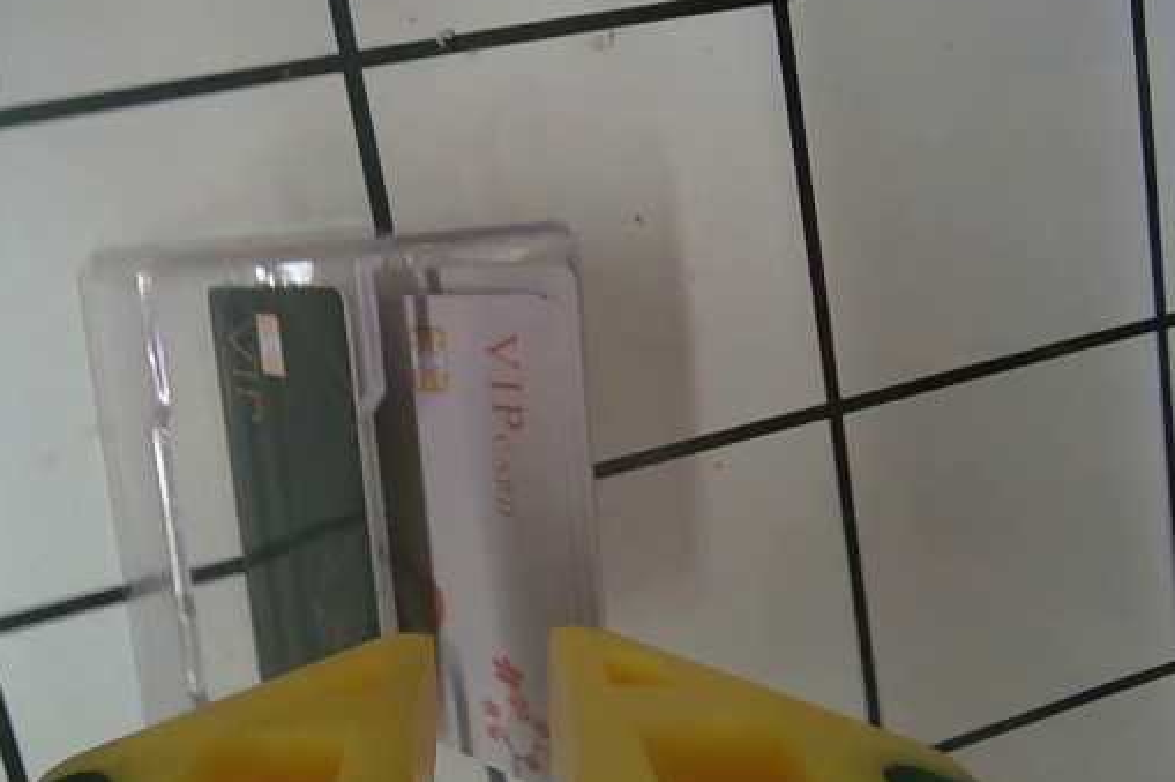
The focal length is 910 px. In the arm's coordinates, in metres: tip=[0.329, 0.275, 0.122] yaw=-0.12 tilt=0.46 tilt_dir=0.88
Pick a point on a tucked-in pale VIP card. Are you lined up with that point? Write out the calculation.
Tucked-in pale VIP card: at (485, 367)
Spot straight below the gripper: (397, 523)
Gap right in the picture ≈ 0.014 m
Gap up in the picture ≈ 0.025 m
Picture right, in the arm's axes = (cos(yaw), sin(yaw)) = (cos(-0.12), sin(-0.12)) = (0.993, -0.120)
Picture up, in the arm's axes = (-sin(yaw), cos(yaw)) = (0.120, 0.993)
Move = gap right * picture right + gap up * picture up = 0.014 * (0.993, -0.120) + 0.025 * (0.120, 0.993) = (0.017, 0.023) m
Target = tip + move = (0.329, 0.275) + (0.017, 0.023) = (0.346, 0.298) m
Length of the move = sqrt(0.017^2 + 0.023^2) = 0.029 m
Lined up (within 0.02 m)? 0.029 >= 0.02, so no
